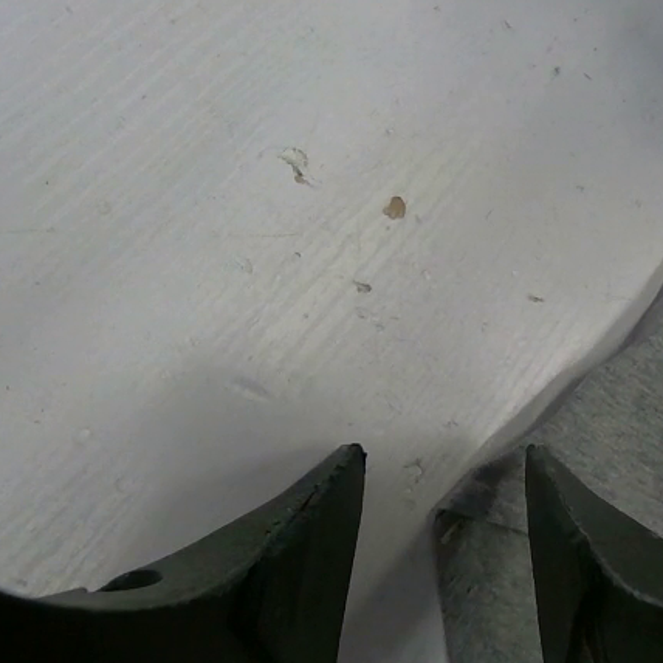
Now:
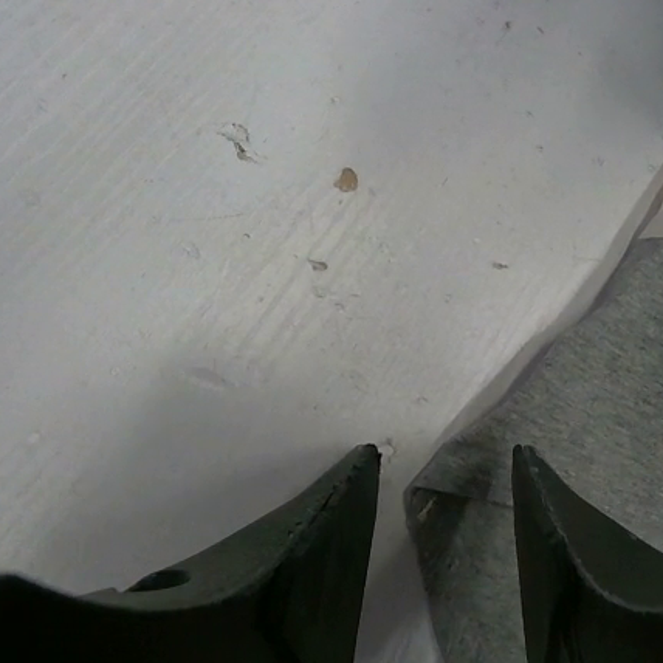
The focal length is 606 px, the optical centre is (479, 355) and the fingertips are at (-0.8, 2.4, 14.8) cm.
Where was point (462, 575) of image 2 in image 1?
[480, 600]
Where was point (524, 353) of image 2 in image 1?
[554, 386]
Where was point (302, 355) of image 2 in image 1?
[341, 372]
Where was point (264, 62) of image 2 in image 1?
[326, 93]
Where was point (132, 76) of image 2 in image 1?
[205, 100]
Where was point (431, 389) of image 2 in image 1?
[462, 414]
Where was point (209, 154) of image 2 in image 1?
[269, 175]
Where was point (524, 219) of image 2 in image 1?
[561, 255]
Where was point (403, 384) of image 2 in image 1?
[435, 408]
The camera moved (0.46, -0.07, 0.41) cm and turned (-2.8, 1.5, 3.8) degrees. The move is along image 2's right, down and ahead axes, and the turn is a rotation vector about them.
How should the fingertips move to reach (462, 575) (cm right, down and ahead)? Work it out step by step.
Same point in image 1: (480, 600)
Lens distortion: small
Without the rotation = (480, 600) rotated by (2.8, -1.5, -3.8) degrees = (479, 566)
Shift in x = 479 - 462 = 17 px
Pixels from centre = 479 - 479 = 0 px
Depth = (focal length · move right - pixels from centre · move ahead) / shift = (606 · 0.46 - 0 · 0.41) / 17 = (278.76 - 0) / 17 = 278.76 / 17 = 16.4 cm
Right of the camera = (x - centre x) · depth / focal length = (462 - 479) · 16.4 / 606 = -0.5 cm
Down from the camera = (y - centre y) · depth / focal length = (575 - 355) · 16.4 / 606 = 6.0 cm
Offset = (right, down, depth) - fingertips = (-0.5, 6.0, 16.4) - (-0.8, 2.4, 14.8) = (0.3, 3.6, 1.6) cm
Would closing now pinch that exact spot? no
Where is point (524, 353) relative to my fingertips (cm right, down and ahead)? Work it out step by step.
Same point in image 1: (554, 386)
Lens distortion: small
Without the rotation = (554, 386) rotated by (2.8, -1.5, -3.8) degrees = (539, 352)
Shift in x = 539 - 524 = 15 px
Pixels from centre = 539 - 479 = 60 px
Depth = (focal length · move right - pixels from centre · move ahead) / shift = (606 · 0.46 - 60 · 0.41) / 15 = (278.76 - 24.6) / 15 = 254.16 / 15 = 16.9 cm
Right of the camera = (x - centre x) · depth / focal length = (524 - 479) · 16.9 / 606 = 1.3 cm
Down from the camera = (y - centre y) · depth / focal length = (353 - 355) · 16.9 / 606 = -0.1 cm
Offset = (right, down, depth) - fingertips = (1.3, -0.1, 16.9) - (-0.8, 2.4, 14.8) = (2.1, -2.5, 2.1) cm
Would closing now pinch that exact spot? no
